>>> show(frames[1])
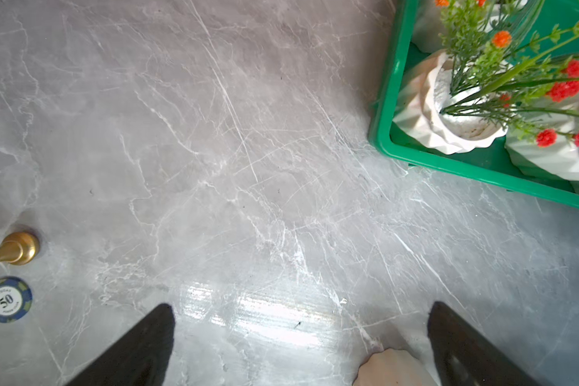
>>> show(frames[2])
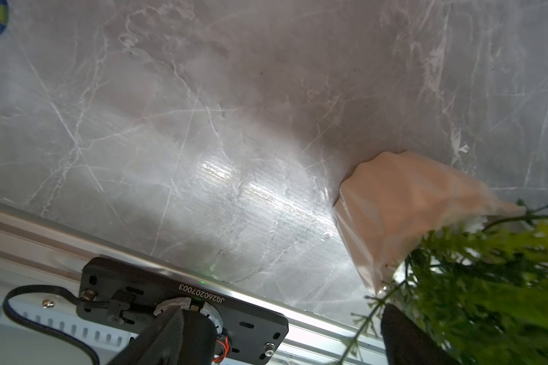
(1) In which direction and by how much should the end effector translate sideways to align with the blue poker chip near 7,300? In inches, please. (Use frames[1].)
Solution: left: 11.0in
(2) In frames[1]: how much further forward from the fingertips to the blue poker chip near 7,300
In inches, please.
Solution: 4.1in
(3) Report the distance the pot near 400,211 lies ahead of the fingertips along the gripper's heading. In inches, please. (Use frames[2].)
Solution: 1.5in
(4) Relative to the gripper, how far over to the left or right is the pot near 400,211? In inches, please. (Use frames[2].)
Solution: right: 2.4in
